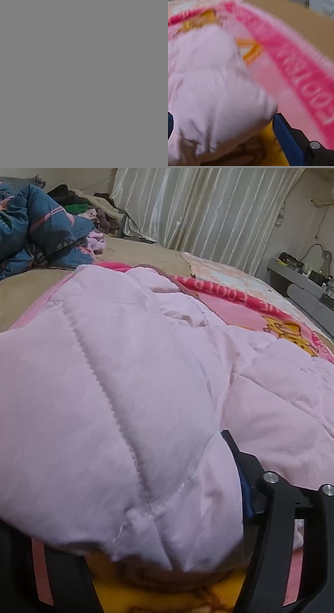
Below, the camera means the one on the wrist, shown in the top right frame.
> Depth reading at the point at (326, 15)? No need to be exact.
509 millimetres.
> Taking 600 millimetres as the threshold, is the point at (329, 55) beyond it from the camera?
No.
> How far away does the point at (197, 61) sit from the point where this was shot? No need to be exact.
197 millimetres.
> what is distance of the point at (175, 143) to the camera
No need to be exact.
119 millimetres.
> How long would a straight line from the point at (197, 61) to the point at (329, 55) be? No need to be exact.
301 millimetres.
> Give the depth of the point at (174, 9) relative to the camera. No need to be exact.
925 millimetres.
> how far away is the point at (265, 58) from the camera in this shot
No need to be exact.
331 millimetres.
